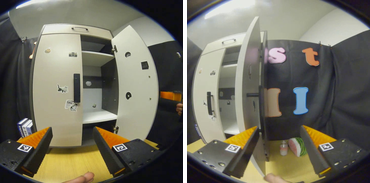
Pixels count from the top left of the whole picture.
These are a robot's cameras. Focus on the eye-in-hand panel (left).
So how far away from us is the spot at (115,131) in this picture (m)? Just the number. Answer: 0.48
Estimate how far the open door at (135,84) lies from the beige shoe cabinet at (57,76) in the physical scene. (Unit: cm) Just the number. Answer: 37
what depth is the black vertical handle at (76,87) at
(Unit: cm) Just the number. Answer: 34
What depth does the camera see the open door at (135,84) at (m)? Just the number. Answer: 0.35
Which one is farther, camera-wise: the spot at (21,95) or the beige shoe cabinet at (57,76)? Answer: spot at (21,95)
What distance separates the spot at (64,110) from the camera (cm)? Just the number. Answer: 36
